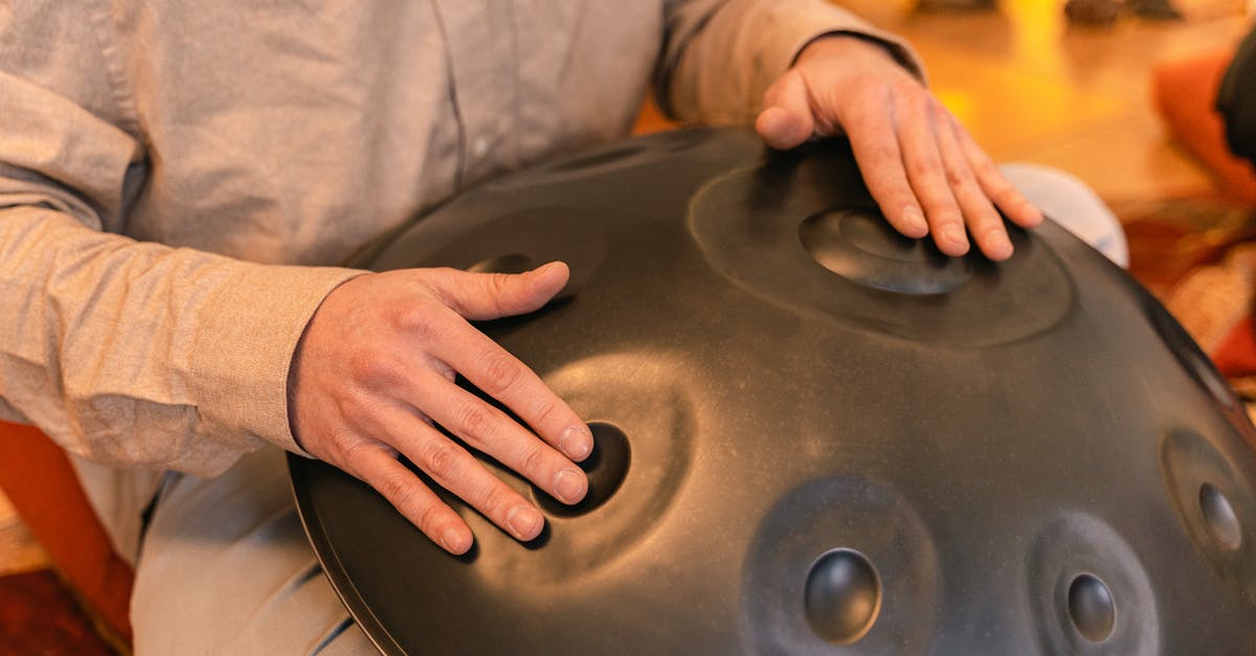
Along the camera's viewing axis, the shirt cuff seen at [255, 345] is 30.4 in out.
